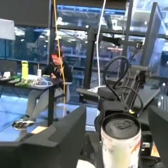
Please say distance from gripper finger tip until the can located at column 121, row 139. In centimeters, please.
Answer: About 9.7 centimeters
